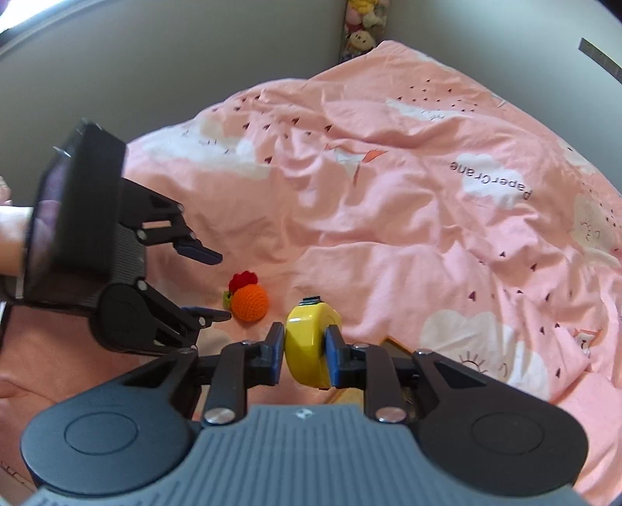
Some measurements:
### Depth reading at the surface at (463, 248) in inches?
14.1 inches

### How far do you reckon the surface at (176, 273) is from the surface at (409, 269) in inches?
10.2 inches

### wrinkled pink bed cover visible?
yes

